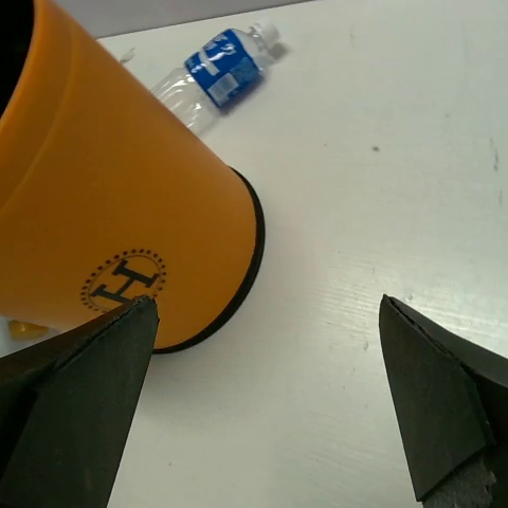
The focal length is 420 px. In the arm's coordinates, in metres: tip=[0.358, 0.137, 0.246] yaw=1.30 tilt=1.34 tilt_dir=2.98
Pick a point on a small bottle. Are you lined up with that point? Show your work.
Small bottle: pixel (234, 60)
Going straight down, the gripper lands at: (387, 386)
Error right in the image ~ -0.130 m
Error up in the image ~ 0.360 m
Image right, in the arm's axes = (cos(yaw), sin(yaw)) = (cos(1.30), sin(1.30)) = (0.267, 0.964)
Image up, in the arm's axes = (-sin(yaw), cos(yaw)) = (-0.964, 0.267)
Move = error right * image right + error up * image up = -0.130 * (0.267, 0.964) + 0.360 * (-0.964, 0.267) = (-0.382, -0.029) m
Target = tip + move = (0.358, 0.137) + (-0.382, -0.029) = (-0.024, 0.108) m
Length of the move = sqrt((-0.382)**2 + (-0.029)**2) = 0.383 m
Lined up (within 0.02 m)? 0.383 >= 0.02, so no
